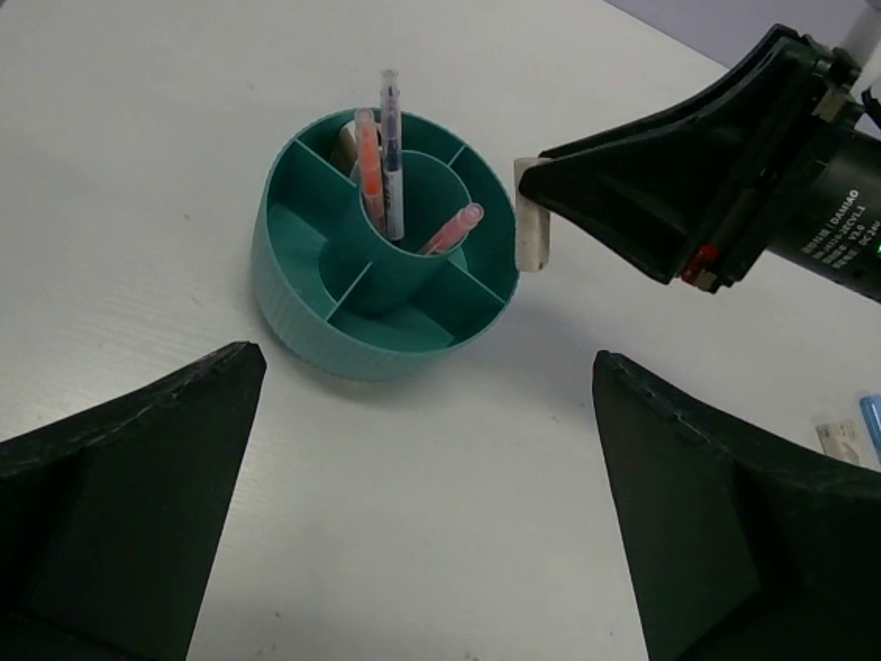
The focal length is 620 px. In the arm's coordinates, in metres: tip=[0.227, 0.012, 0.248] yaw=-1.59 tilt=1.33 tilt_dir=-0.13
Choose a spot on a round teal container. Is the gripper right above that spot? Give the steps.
Round teal container: at (366, 308)
Going straight down, the gripper lands at: (271, 478)
Gap right in the picture ≈ 0.037 m
Gap up in the picture ≈ 0.095 m
Picture right, in the arm's axes = (cos(yaw), sin(yaw)) = (cos(-1.59), sin(-1.59)) = (-0.019, -1.000)
Picture up, in the arm's axes = (-sin(yaw), cos(yaw)) = (1.000, -0.019)
Move = gap right × picture right + gap up × picture up = 0.037 × (-0.019, -1.000) + 0.095 × (1.000, -0.019) = (0.094, -0.039) m
Goal = tip + move = (0.227, 0.012) + (0.094, -0.039) = (0.321, -0.027) m
Distance to move = √(0.094² + (-0.039)²) = 0.102 m
Lined up (within 0.02 m)? 0.102 ≥ 0.02, so no
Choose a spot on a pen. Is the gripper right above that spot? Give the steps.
Pen: at (464, 222)
Going straight down, the gripper lands at: (271, 478)
Gap right in the picture ≈ 0.056 m
Gap up in the picture ≈ 0.104 m
Picture right, in the arm's axes = (cos(yaw), sin(yaw)) = (cos(-1.59), sin(-1.59)) = (-0.019, -1.000)
Picture up, in the arm's axes = (-sin(yaw), cos(yaw)) = (1.000, -0.019)
Move = gap right × picture right + gap up × picture up = 0.056 × (-0.019, -1.000) + 0.104 × (1.000, -0.019) = (0.103, -0.058) m
Goal = tip + move = (0.227, 0.012) + (0.103, -0.058) = (0.330, -0.046) m
Distance to move = √(0.103² + (-0.058)²) = 0.118 m
Lined up (within 0.02 m)? 0.118 ≥ 0.02, so no
